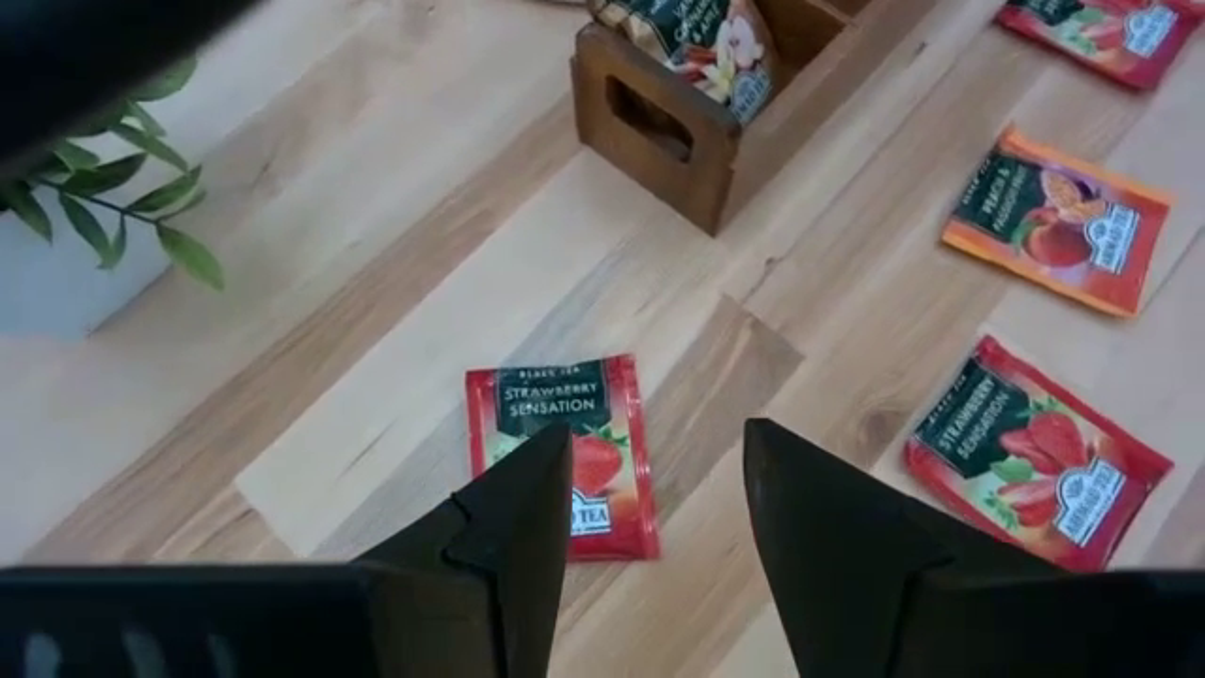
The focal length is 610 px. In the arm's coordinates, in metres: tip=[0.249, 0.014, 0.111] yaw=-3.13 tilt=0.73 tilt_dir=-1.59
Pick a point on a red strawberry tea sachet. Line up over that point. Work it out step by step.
Red strawberry tea sachet: at (599, 460)
Going straight down, the gripper lands at: (628, 518)
Offset right in the image ≈ -0.010 m
Offset up in the image ≈ 0.020 m
Image right, in the arm's axes = (cos(yaw), sin(yaw)) = (cos(-3.13), sin(-3.13)) = (-1.000, -0.012)
Image up, in the arm's axes = (-sin(yaw), cos(yaw)) = (0.012, -1.000)
Move = offset right · image right + offset up · image up = -0.010 · (-1.000, -0.012) + 0.020 · (0.012, -1.000) = (0.010, -0.020) m
Goal = tip + move = (0.249, 0.014) + (0.010, -0.020) = (0.259, -0.006) m
Distance to move = √(0.010² + (-0.020)²) = 0.022 m
Lined up to begin with (within 0.02 m)? 0.022 ≥ 0.02, so no
